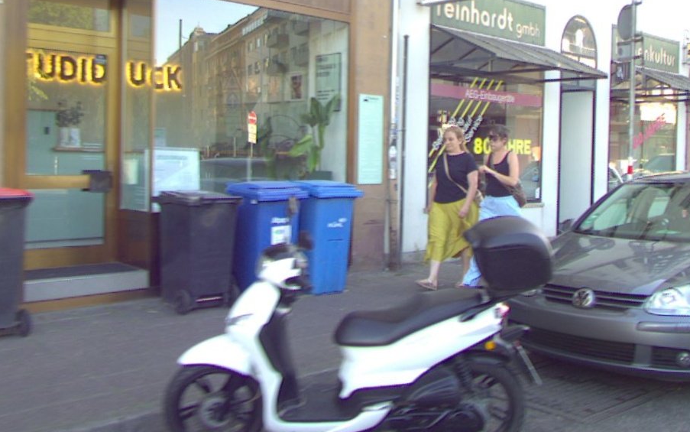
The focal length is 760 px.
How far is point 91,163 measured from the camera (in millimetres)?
8363

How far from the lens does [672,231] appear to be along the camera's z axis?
5852 mm

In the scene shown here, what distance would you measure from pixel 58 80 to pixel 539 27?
6853 millimetres

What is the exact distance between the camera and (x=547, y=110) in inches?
451

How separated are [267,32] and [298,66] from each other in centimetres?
90

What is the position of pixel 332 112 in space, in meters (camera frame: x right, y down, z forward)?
(-0.16, -1.16, 8.77)

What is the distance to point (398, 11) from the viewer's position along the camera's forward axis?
29.1 feet

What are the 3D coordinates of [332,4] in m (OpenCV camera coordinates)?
(-0.13, -2.24, 8.24)

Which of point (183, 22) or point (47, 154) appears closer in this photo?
point (47, 154)

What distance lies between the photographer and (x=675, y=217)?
7286 millimetres

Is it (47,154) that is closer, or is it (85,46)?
(85,46)

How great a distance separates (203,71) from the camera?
36.4ft

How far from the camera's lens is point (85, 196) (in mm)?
8360

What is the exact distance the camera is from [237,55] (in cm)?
1090

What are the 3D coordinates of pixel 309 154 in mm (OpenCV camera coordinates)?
(-390, -657, 8314)

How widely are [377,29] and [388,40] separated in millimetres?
227

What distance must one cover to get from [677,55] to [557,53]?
536cm

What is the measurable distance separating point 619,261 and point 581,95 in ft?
26.5

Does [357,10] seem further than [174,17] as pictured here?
No

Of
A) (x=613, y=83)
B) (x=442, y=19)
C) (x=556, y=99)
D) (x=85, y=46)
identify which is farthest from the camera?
(x=613, y=83)

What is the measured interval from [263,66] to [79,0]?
2588mm

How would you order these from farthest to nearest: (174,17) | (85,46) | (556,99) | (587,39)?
(587,39), (556,99), (174,17), (85,46)

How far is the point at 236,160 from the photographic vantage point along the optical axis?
11.0 metres
